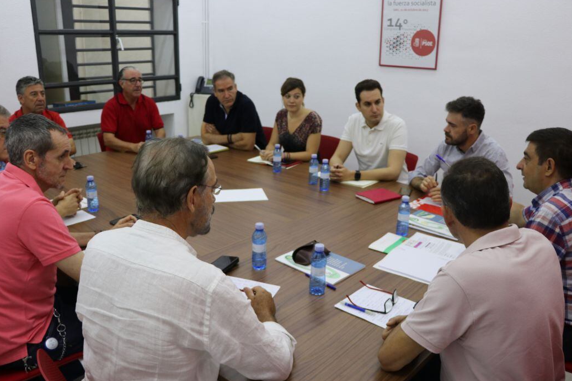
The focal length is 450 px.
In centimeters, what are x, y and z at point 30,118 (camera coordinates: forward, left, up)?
(193, 108, 30)

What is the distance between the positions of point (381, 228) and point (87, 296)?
1601 millimetres

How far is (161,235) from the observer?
1253mm

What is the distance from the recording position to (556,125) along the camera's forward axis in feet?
12.4

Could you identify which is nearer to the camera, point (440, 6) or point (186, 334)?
point (186, 334)

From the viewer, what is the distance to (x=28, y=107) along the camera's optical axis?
3.79m

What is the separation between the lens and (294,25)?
17.6 ft

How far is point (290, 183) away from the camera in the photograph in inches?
127

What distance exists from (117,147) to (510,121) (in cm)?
352

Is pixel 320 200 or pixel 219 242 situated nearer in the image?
pixel 219 242

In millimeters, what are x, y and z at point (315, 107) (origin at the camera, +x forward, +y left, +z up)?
(5335, -343, 974)

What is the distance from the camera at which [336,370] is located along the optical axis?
1.36 metres

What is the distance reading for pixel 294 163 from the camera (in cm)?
378

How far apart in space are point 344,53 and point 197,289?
169 inches

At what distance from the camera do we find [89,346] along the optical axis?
1.25m

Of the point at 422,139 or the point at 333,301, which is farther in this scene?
the point at 422,139

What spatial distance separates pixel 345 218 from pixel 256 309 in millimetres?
1149

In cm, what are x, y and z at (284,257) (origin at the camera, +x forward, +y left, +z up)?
(208, 1, -31)

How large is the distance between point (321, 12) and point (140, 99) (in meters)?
2.21

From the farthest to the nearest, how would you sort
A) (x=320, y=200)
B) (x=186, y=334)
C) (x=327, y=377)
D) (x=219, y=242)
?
(x=320, y=200)
(x=219, y=242)
(x=327, y=377)
(x=186, y=334)

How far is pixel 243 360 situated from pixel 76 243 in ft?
2.99

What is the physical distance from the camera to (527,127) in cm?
394

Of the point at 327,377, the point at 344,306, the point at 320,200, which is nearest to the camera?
the point at 327,377
